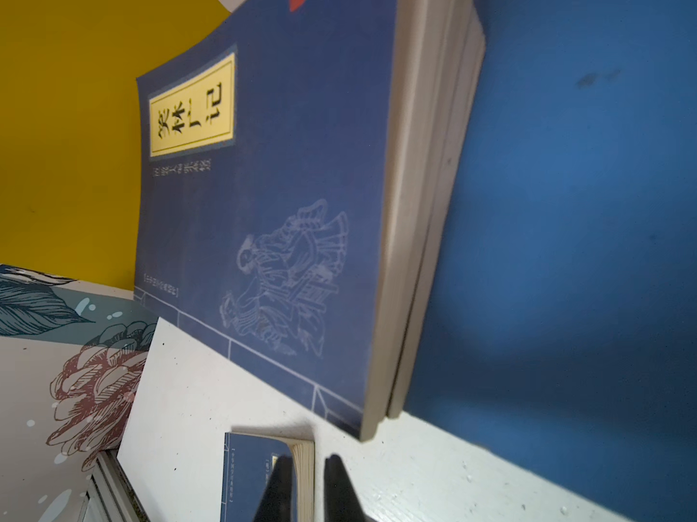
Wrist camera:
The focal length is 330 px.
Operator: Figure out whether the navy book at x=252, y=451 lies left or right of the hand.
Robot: left
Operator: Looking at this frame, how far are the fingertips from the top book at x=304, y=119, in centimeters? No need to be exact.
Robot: 10
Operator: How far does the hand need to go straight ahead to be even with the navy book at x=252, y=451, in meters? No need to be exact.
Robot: 0.17
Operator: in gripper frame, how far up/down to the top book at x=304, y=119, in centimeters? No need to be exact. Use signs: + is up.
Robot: 8
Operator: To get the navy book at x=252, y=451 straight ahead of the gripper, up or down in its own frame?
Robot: down
